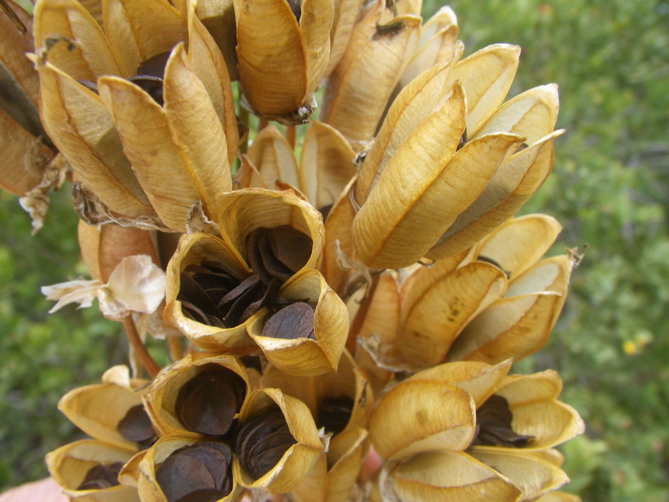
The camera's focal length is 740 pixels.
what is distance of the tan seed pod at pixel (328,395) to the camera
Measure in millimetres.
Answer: Maybe 81 mm.
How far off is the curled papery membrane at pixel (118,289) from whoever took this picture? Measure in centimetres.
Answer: Its depth is about 7.2 cm.
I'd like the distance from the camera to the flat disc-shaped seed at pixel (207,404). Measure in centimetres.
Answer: That's 6.9 cm.
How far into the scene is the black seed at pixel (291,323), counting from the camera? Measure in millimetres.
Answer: I'd estimate 62 mm.
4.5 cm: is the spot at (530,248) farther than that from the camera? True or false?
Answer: true
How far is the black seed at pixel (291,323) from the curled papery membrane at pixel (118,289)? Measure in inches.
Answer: About 0.8 in.
